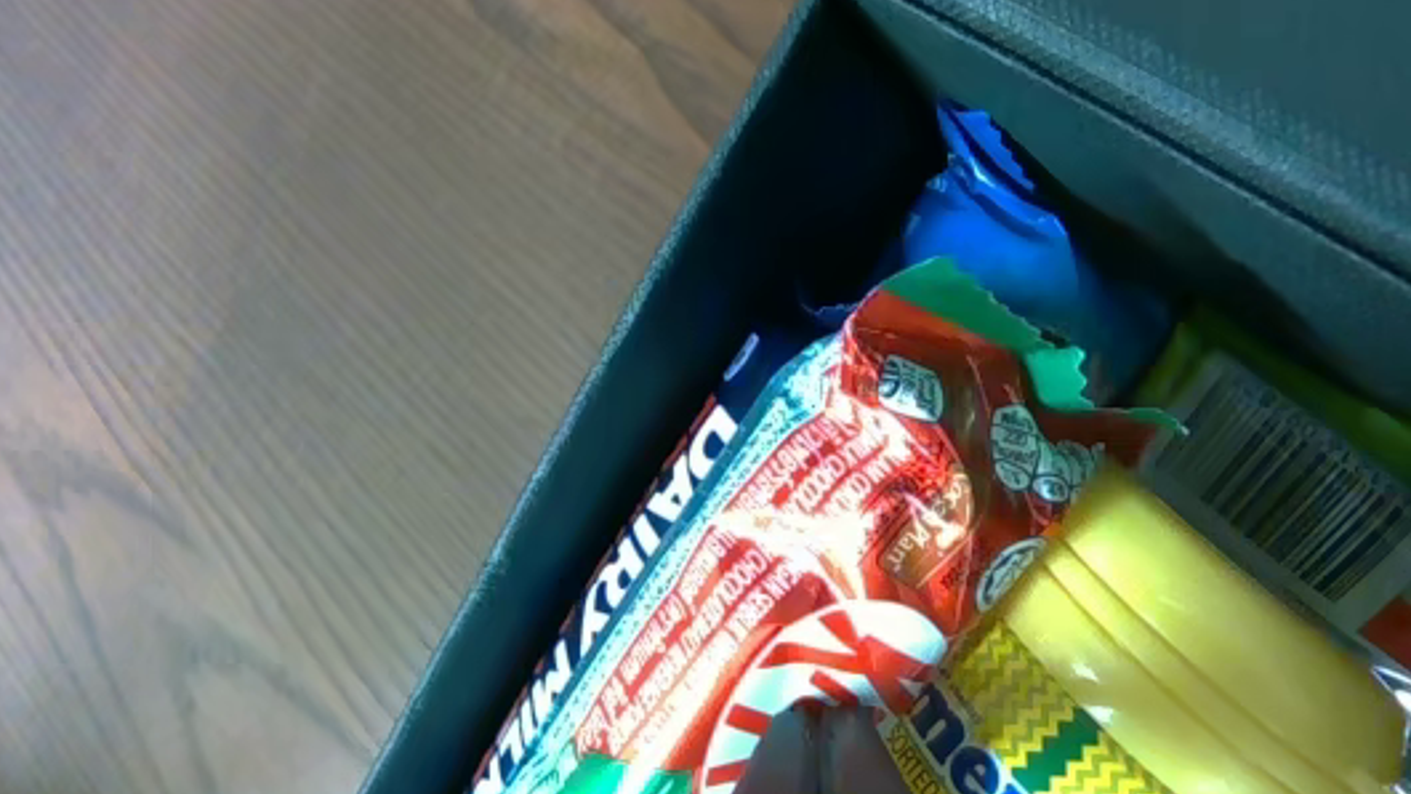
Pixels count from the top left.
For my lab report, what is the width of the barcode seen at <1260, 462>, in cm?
roughly 1.8 centimetres
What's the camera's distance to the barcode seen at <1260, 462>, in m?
Around 0.121 metres.
